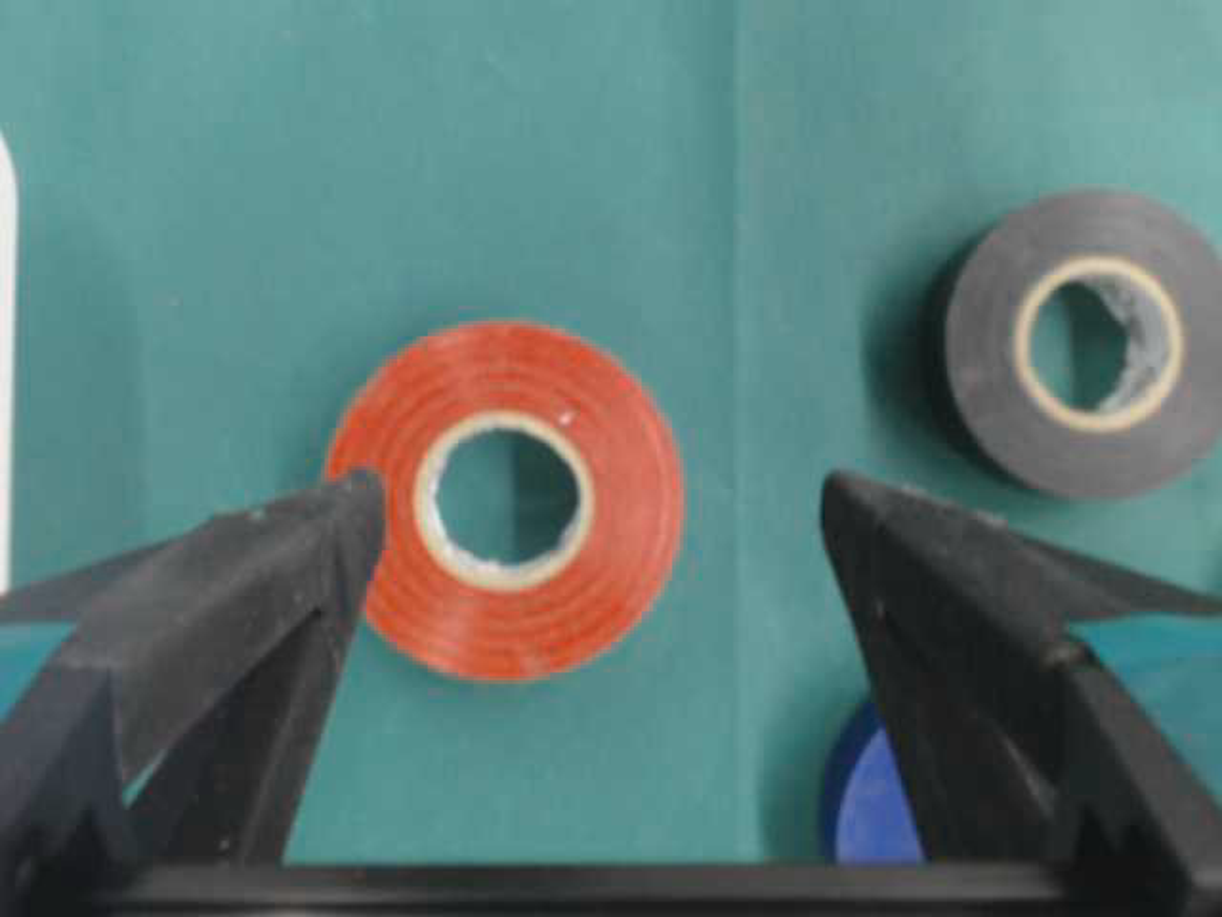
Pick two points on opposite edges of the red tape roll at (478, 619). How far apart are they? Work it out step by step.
True size ≈ 7.4 cm
Edges: (463, 327), (561, 669)
Apparent size = √((561 − 463)² + (669 − 327)²) = 356 px
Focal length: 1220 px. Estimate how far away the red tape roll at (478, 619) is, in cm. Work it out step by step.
Distance from the camera = focal length × true size / apparent size = 1220 × 7.4 / 356 = 25.4 cm
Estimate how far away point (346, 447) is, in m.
0.253
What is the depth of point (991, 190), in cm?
27.8
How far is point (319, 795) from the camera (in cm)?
26.9
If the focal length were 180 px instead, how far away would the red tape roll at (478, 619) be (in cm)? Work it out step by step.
Distance from the camera = focal length × true size / apparent size = 180 × 7.4 / 356 = 3.7 cm
